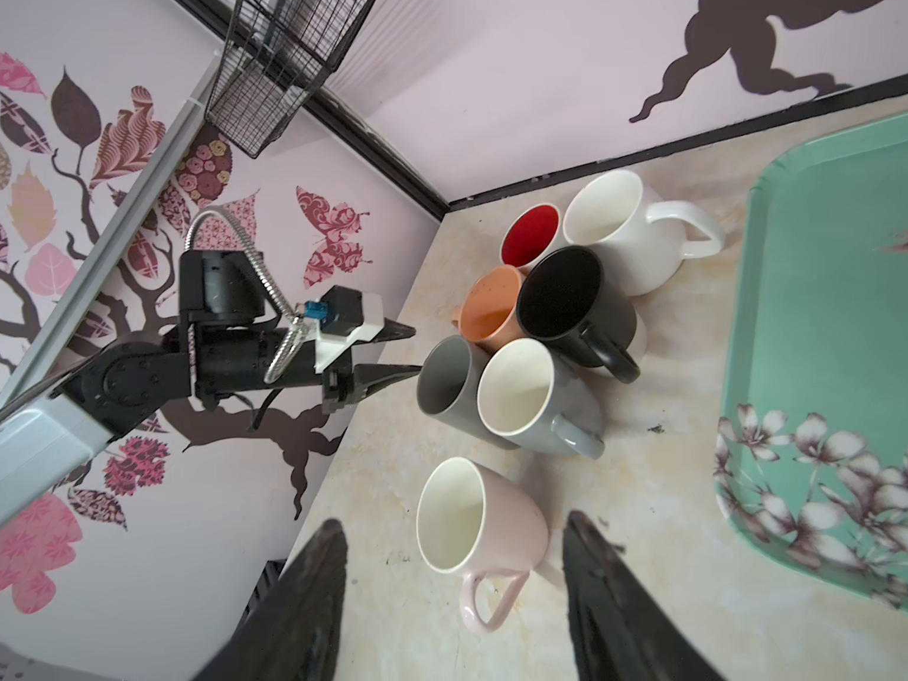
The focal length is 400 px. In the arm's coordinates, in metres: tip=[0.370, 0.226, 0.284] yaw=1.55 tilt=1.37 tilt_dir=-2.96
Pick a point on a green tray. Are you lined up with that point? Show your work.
Green tray: pixel (879, 492)
Spot straight below the gripper: (779, 662)
Error right in the image ≈ 0.088 m
Error up in the image ≈ 0.061 m
Image right, in the arm's axes = (cos(yaw), sin(yaw)) = (cos(1.55), sin(1.55)) = (0.021, 1.000)
Image up, in the arm's axes = (-sin(yaw), cos(yaw)) = (-1.000, 0.021)
Move = error right · image right + error up · image up = 0.088 · (0.021, 1.000) + 0.061 · (-1.000, 0.021) = (-0.059, 0.089) m
Target = tip + move = (0.370, 0.226) + (-0.059, 0.089) = (0.311, 0.315) m
Length of the move = √((-0.059)² + 0.089²) = 0.107 m
Lined up (within 0.02 m)? 0.107 ≥ 0.02, so no
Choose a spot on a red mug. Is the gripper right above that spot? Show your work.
Red mug: pixel (533, 239)
Spot straight below the gripper: (779, 662)
Error right in the image ≈ -0.043 m
Error up in the image ≈ 0.364 m
Image right, in the arm's axes = (cos(yaw), sin(yaw)) = (cos(1.55), sin(1.55)) = (0.021, 1.000)
Image up, in the arm's axes = (-sin(yaw), cos(yaw)) = (-1.000, 0.021)
Move = error right · image right + error up · image up = -0.043 · (0.021, 1.000) + 0.364 · (-1.000, 0.021) = (-0.365, -0.035) m
Target = tip + move = (0.370, 0.226) + (-0.365, -0.035) = (0.005, 0.191) m
Length of the move = √((-0.365)² + (-0.035)²) = 0.367 m
Lined up (within 0.02 m)? 0.367 ≥ 0.02, so no
